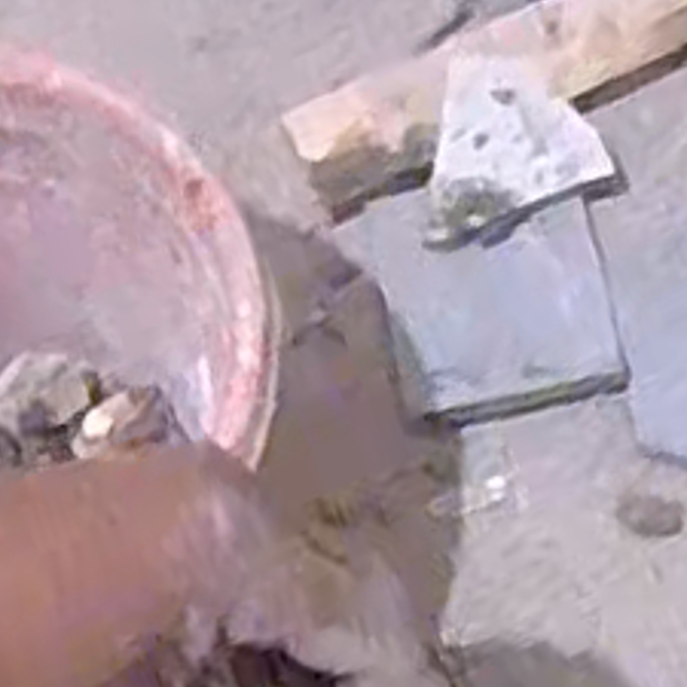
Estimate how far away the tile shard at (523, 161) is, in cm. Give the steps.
Opposite edges: (429, 177), (619, 177)
Real size ≈ 7.5 cm
Size in the image = 619 - 429 = 190 px
Focal length ≈ 1830 px
Depth = focal length × real size / size in the image = 1830 × 7.5 / 190 = 72.2 cm
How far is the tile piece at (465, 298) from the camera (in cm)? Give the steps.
Opposite edges: (348, 256), (584, 200)
Real size ≈ 9.1 cm
Size in the image = √((584 - 348)² + (256 - 200)²) = 243 px
Depth = focal length × real size / size in the image = 1830 × 9.1 / 243 = 68.5 cm
